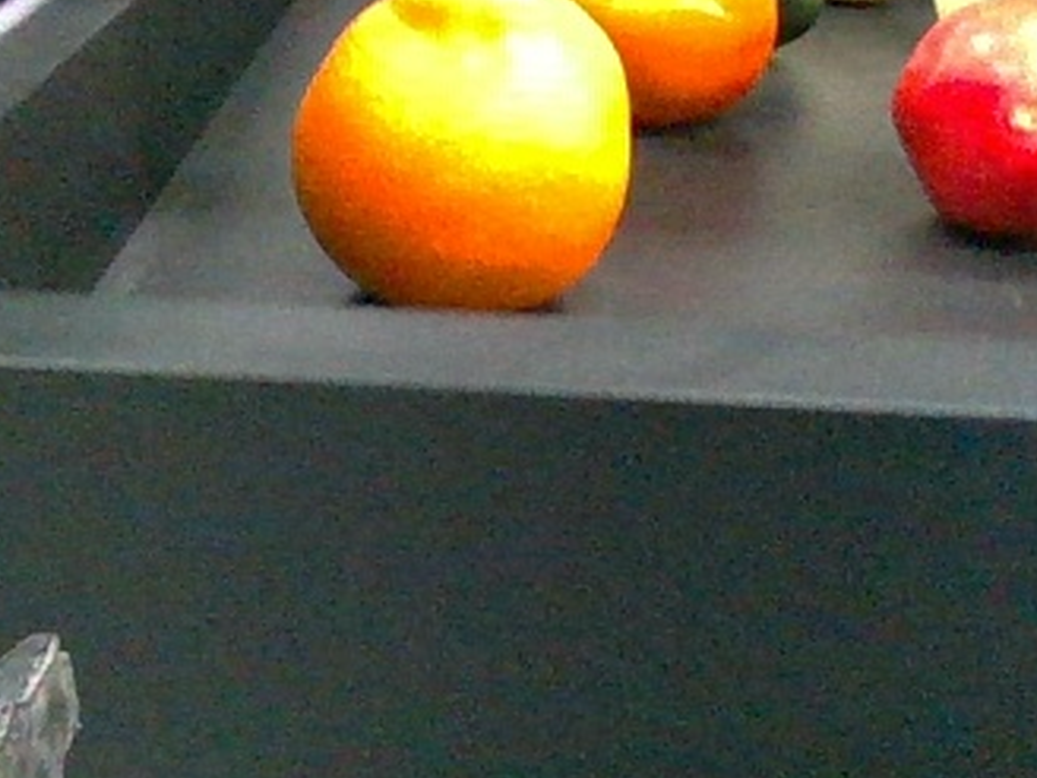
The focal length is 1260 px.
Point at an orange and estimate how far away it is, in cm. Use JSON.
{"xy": [463, 128], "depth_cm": 28.5}
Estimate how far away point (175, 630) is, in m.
0.194
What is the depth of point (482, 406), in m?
0.175
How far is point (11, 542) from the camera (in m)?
0.189
